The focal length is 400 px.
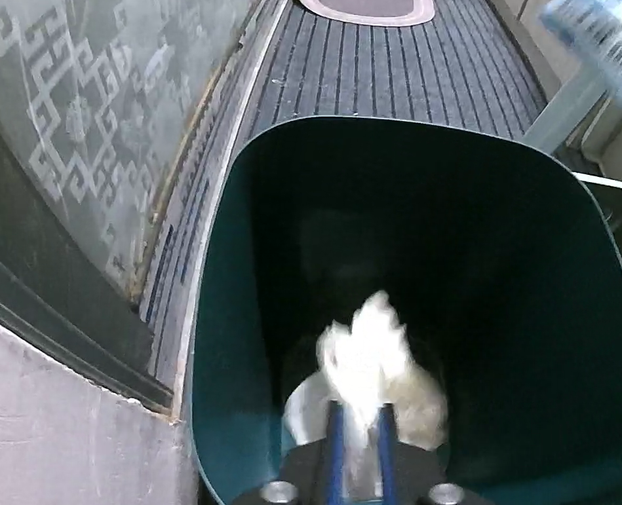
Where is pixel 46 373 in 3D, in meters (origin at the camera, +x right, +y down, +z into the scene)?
(-0.116, 0.046, 0.141)

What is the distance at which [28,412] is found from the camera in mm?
123

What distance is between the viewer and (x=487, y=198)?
0.26 meters

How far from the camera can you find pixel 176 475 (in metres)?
0.29

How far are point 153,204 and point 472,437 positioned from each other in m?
0.38

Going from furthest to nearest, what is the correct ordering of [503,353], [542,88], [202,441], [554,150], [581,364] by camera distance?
1. [542,88]
2. [503,353]
3. [554,150]
4. [581,364]
5. [202,441]

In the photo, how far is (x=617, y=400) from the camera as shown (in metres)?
0.16

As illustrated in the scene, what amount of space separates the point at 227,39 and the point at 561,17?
540 millimetres

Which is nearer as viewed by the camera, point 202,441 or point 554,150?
point 202,441

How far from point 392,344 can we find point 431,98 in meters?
0.66

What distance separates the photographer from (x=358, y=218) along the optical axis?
294mm

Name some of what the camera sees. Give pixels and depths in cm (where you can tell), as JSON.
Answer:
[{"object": "frosted patterned glass door", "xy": [69, 75]}, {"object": "striped grey mat", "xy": [396, 62], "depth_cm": 76.8}, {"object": "teal bin", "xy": [560, 337], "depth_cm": 22.8}, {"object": "crumpled white tissue", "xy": [364, 363], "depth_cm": 15.6}]

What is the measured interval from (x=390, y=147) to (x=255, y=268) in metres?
0.12

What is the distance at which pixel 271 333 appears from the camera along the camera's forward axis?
0.35m

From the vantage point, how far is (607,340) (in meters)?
0.18

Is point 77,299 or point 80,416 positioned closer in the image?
point 80,416

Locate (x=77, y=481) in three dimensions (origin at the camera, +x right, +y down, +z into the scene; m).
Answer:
(-0.118, 0.103, 0.148)

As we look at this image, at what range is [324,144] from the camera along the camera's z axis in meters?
0.24
